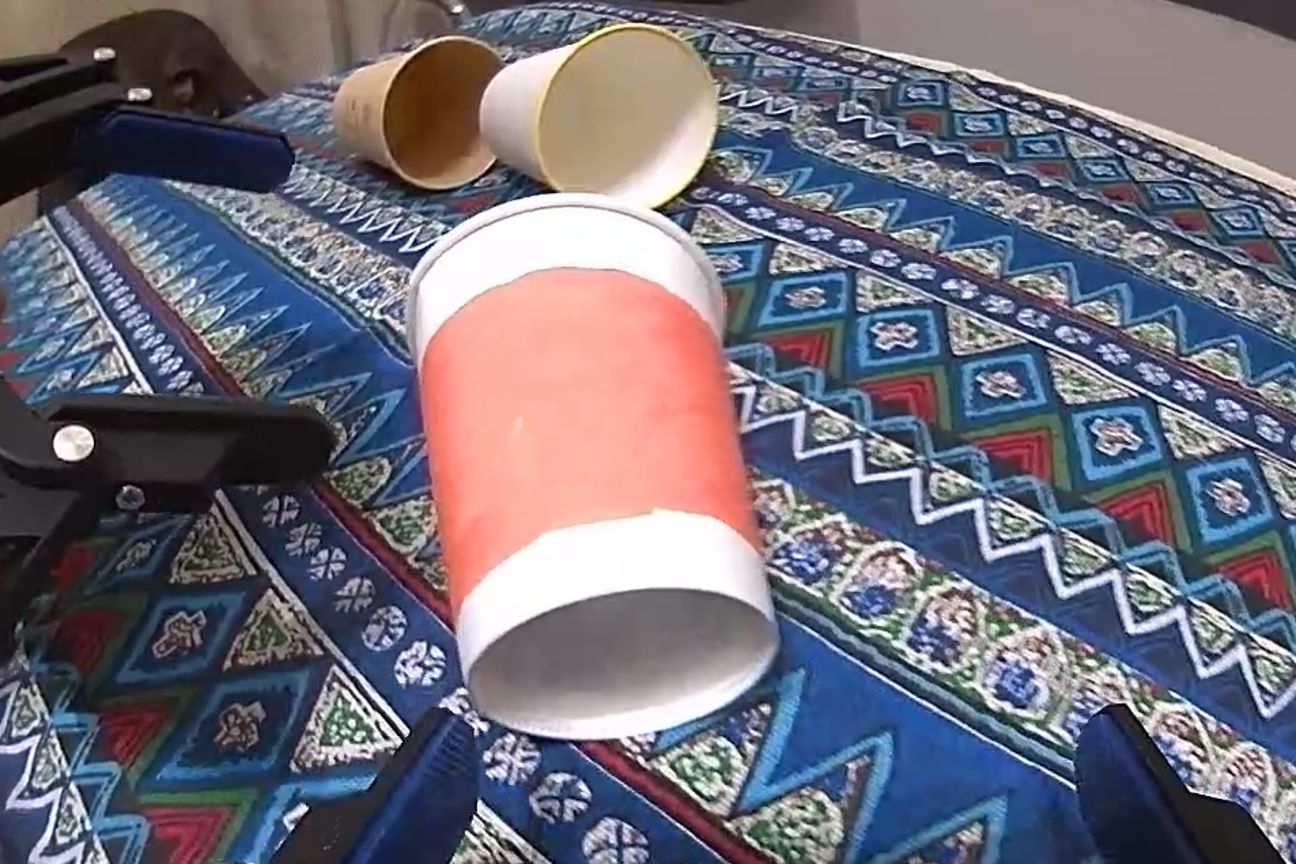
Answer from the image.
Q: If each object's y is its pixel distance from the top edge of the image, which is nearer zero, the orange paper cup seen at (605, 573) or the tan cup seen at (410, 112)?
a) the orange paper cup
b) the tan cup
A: b
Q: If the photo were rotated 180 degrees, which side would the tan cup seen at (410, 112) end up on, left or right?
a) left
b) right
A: b
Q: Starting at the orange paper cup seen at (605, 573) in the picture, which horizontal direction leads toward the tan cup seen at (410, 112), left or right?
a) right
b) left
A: b
